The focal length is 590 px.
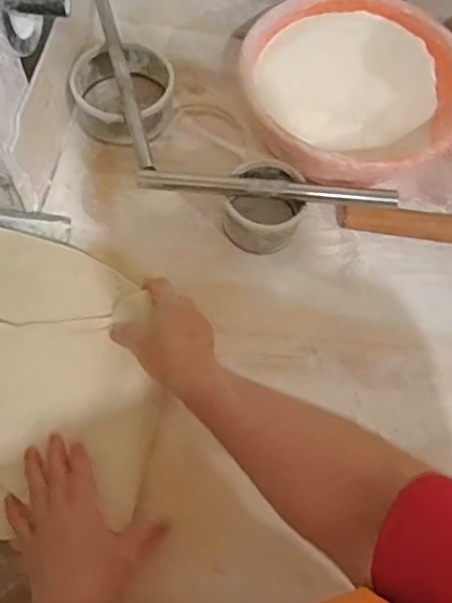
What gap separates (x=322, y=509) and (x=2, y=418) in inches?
13.33

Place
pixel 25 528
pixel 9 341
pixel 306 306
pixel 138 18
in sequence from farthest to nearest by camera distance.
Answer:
pixel 138 18, pixel 306 306, pixel 9 341, pixel 25 528

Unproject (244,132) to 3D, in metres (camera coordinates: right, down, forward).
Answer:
(0.024, -0.224, 0.780)

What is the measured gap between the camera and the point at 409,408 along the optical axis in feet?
2.112

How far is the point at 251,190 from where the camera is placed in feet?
2.168

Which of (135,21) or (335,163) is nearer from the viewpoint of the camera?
(335,163)

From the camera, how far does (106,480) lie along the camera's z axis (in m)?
0.585

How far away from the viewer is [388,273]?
0.714m

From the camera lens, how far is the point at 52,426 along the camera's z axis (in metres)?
0.586

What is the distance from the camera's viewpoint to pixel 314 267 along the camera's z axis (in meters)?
0.715

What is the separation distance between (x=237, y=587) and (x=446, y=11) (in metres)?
0.717

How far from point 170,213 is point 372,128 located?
0.286 meters

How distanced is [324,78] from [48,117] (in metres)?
0.347

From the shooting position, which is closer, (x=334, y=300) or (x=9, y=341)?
(x=9, y=341)

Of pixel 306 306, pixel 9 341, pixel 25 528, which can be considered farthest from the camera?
pixel 306 306

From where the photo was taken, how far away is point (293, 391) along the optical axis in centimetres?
64.4

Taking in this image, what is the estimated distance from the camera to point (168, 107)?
79.2 centimetres

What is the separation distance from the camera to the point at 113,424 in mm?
595

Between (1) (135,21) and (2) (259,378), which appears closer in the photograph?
(2) (259,378)

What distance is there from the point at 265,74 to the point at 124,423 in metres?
0.452

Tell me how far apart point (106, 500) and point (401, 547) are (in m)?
0.319

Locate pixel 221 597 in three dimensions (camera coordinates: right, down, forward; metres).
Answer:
(-0.005, 0.275, 0.548)

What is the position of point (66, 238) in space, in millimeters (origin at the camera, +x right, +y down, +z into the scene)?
(-192, -75, 697)
